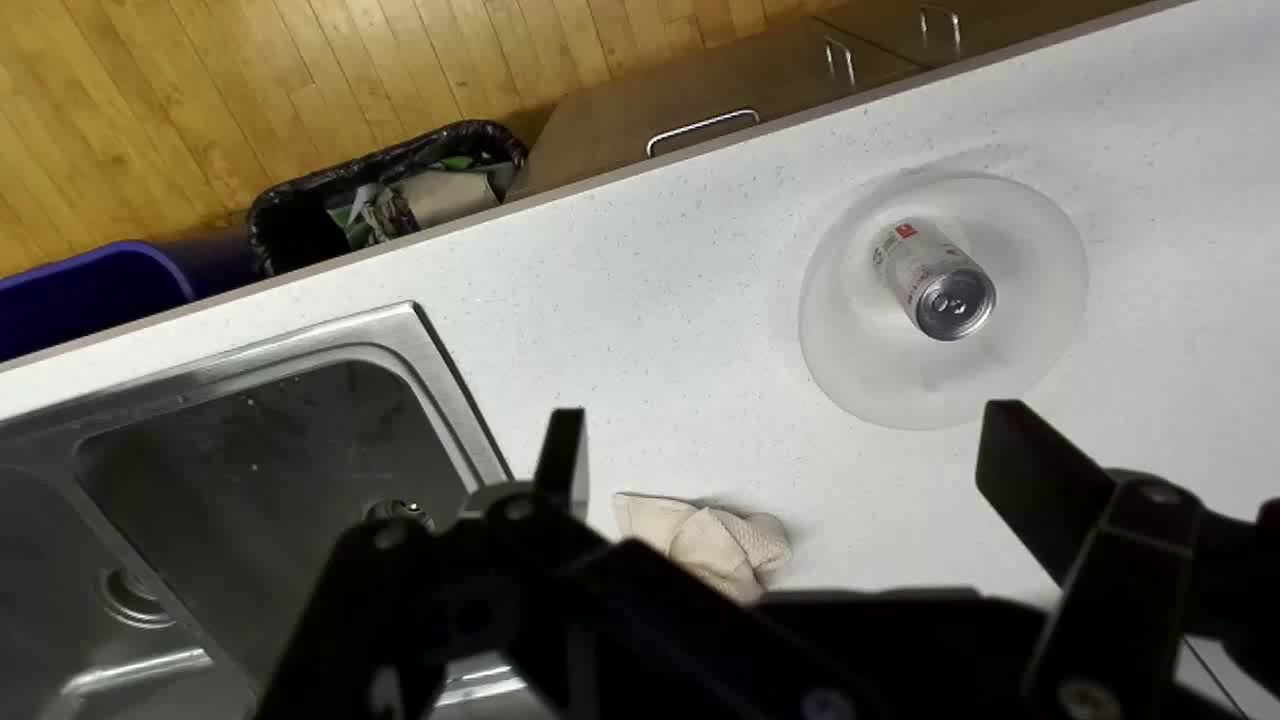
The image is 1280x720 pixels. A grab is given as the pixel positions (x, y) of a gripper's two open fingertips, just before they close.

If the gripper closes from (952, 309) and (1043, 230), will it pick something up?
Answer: No

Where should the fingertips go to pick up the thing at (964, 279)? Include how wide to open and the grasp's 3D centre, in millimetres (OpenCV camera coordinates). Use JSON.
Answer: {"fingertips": [[892, 319], [986, 250]], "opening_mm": 76, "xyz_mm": [205, -46, 513]}

